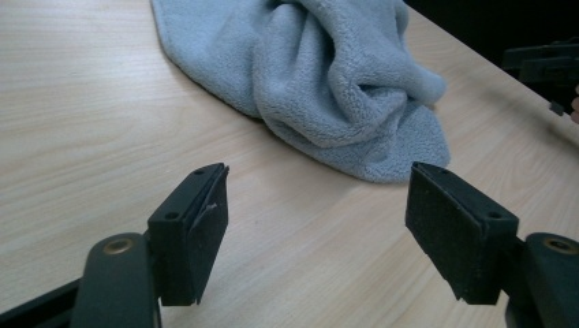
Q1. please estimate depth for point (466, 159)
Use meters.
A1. 0.281 m

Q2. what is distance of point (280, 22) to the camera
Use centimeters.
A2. 20.5 cm

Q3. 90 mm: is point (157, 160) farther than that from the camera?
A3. yes

